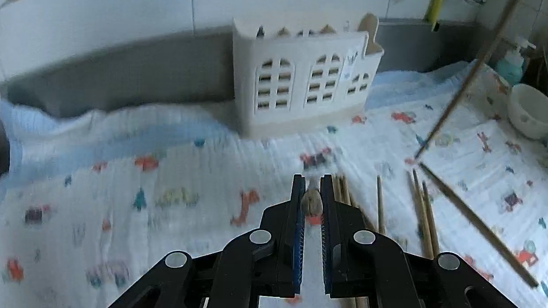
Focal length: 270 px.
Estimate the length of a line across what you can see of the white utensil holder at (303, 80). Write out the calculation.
Real size ≈ 15.5 cm
Opposite edges: (306, 13), (310, 130)
Size in pixels = √((310 − 306)² + (130 − 13)²) = 117 px
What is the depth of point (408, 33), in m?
0.487
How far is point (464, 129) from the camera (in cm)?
41.3
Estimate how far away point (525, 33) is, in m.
0.484
